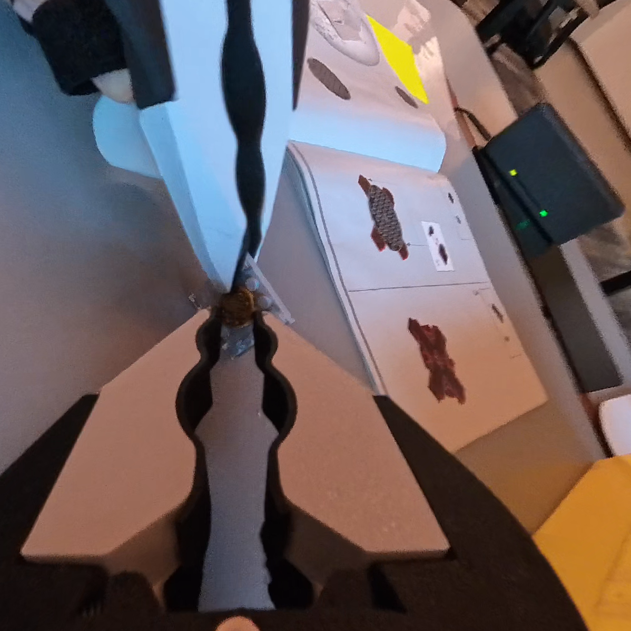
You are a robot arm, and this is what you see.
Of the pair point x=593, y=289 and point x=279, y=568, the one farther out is point x=593, y=289.
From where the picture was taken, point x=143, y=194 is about 0.17 m away.
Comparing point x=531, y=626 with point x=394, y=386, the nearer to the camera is point x=531, y=626.
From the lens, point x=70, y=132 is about 0.16 m away.
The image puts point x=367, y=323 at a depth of 0.24 m.
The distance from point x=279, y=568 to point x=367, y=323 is 0.13 m.
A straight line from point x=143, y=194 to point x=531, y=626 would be 0.18 m long.
